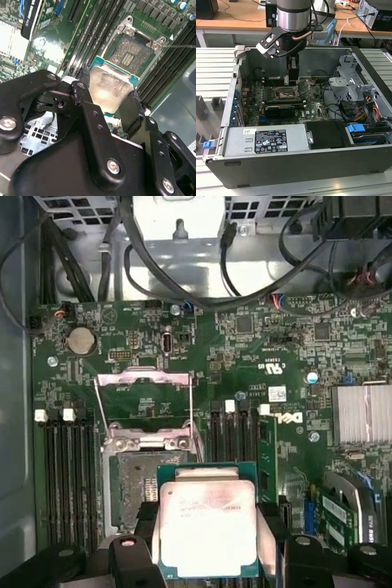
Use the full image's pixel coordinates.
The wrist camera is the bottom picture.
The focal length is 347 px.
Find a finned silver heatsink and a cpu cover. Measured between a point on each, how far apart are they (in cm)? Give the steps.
Finned silver heatsink: pixel (366, 414), depth ≈ 24.7 cm
Cpu cover: pixel (122, 378), depth ≈ 25.8 cm
Difference across the image ≈ 17.9 cm
Depth difference = 25.8 - 24.7 = 1.1 cm
Straight-line distance = sqrt(difference across the image^2 + depth difference^2) = sqrt(17.9^2 + 1.1^2) = 17.9 cm
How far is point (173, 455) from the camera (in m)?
0.254
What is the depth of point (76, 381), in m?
0.261
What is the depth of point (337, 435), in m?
0.251
